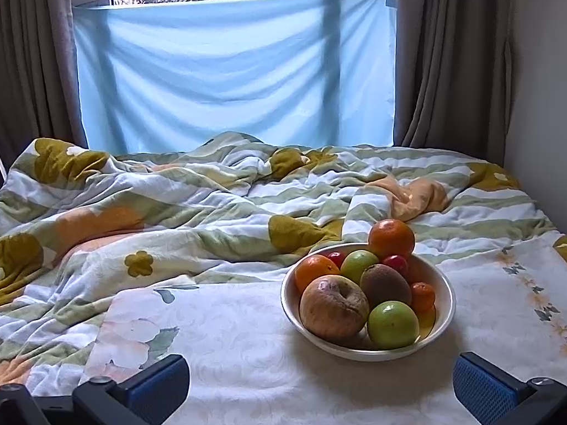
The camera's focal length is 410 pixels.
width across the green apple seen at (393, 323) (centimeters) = 5.2
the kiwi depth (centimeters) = 43.8
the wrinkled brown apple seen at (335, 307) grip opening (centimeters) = 6.9
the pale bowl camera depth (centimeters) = 44.3
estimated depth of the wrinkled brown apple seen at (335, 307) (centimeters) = 39.3
